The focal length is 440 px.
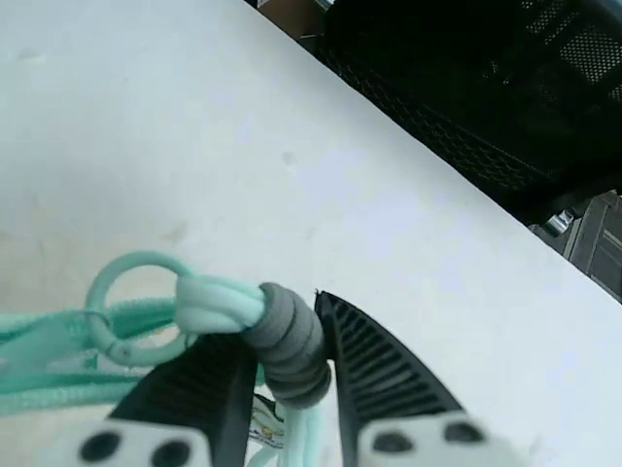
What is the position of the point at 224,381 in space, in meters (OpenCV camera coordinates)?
(-0.021, 0.032, 0.094)

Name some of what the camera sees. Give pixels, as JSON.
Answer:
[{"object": "mint ring", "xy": [130, 306]}]

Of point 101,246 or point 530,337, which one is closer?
point 101,246

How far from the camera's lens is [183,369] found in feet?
0.318

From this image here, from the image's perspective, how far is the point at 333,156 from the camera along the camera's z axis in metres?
0.380

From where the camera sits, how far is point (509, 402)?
0.347m

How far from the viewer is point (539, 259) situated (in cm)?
41.0

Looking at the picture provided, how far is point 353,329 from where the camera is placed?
0.115 m

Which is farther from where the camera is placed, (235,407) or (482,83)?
(482,83)

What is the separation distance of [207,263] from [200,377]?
22.5 cm

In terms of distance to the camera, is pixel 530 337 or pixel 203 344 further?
pixel 530 337

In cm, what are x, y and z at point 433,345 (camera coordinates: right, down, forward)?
(8.9, 8.8, 34.5)

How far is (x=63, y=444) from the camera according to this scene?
0.073 meters

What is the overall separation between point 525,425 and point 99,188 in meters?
0.366

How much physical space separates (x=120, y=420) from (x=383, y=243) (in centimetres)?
29.9

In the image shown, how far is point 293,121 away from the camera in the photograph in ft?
1.249

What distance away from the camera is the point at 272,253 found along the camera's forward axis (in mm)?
331

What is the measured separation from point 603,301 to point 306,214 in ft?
0.973
